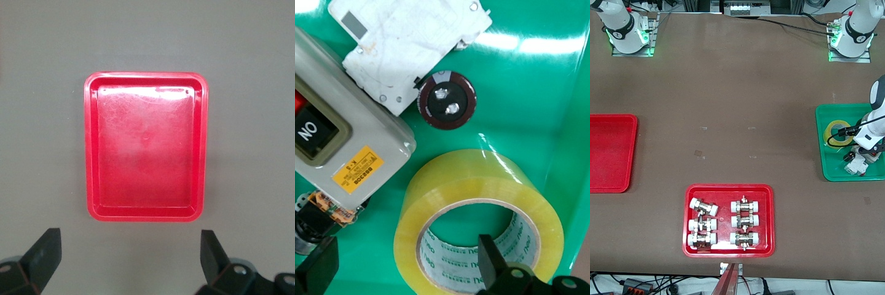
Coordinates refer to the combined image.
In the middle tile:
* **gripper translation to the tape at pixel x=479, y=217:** 5.7 cm right, then 0.2 cm up, then 3.8 cm forward
